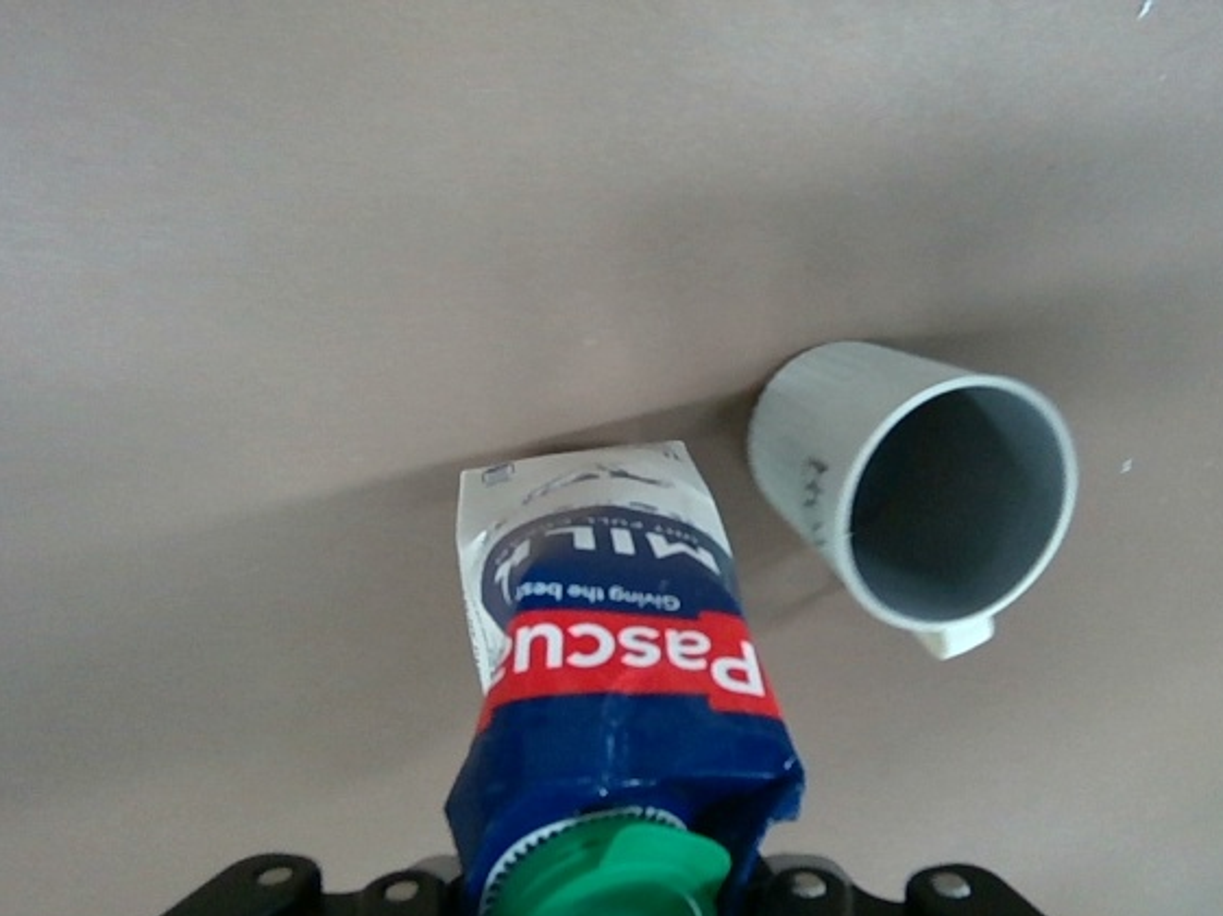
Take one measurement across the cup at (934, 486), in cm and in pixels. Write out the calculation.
Physical size ≈ 11.8 cm
Edges: (784, 367), (1040, 571)
Apparent size = √((1040 - 784)² + (571 - 367)²) = 327 px
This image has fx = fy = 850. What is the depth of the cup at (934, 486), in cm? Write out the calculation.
Depth = focal length × physical size / apparent size = 850 × 11.8 / 327 = 30.7 cm
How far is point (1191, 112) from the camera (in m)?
0.34
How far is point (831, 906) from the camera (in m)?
0.11
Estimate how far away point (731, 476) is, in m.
0.34
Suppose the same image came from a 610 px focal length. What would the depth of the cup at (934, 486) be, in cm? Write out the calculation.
Depth = focal length × physical size / apparent size = 610 × 11.8 / 327 = 22.0 cm
